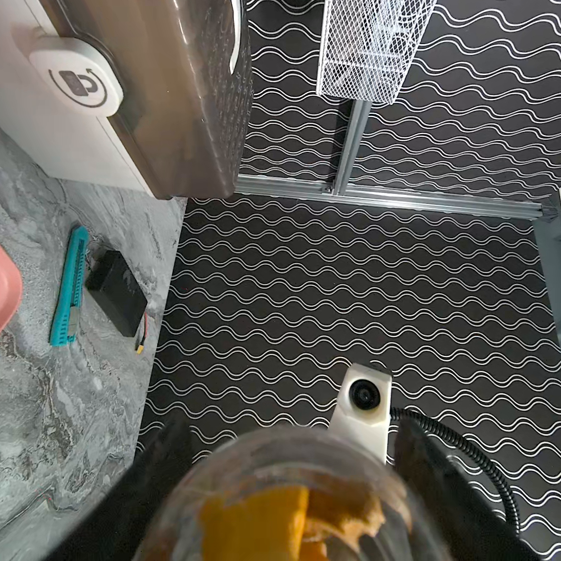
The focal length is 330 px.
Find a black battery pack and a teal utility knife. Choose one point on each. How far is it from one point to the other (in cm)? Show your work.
Black battery pack: pixel (114, 287), depth ≈ 48.7 cm
Teal utility knife: pixel (65, 325), depth ≈ 41.2 cm
Difference in the image plane ≈ 4.3 cm
Depth difference = 48.7 - 41.2 = 7.5 cm
Total distance = √(difference in the image plane² + depth difference²) = √(4.3² + 7.5²) = 8.6 cm
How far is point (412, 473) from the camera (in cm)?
7.3
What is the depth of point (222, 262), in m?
0.844
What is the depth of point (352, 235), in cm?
88.1
